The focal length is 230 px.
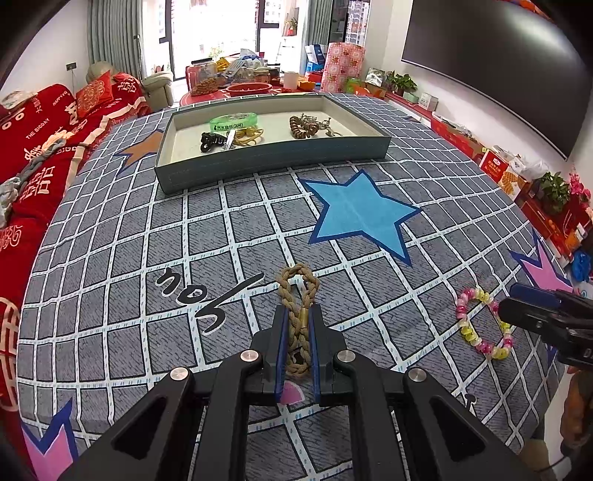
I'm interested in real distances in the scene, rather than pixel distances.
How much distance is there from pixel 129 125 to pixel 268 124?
36.8 centimetres

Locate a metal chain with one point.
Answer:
[326, 124]

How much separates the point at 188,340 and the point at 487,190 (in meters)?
0.47

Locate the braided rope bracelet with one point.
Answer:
(298, 314)

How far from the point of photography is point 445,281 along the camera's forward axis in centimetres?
16.9

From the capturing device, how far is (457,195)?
0.26m

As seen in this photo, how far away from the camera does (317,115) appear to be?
1.238ft

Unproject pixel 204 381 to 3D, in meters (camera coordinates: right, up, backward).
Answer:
(-0.032, -0.043, -0.064)

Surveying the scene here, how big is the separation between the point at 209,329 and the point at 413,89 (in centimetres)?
269.1

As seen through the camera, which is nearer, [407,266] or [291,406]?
[291,406]

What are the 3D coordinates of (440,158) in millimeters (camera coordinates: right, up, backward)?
(255, 172, -329)

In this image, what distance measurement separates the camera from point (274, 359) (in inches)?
3.08

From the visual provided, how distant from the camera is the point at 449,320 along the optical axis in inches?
5.80

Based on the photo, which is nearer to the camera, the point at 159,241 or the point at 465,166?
the point at 159,241

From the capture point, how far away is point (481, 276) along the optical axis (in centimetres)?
17.4

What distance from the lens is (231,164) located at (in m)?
0.22

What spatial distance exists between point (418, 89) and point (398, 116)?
2090 millimetres

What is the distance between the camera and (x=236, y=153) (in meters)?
0.21

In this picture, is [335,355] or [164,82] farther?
[164,82]
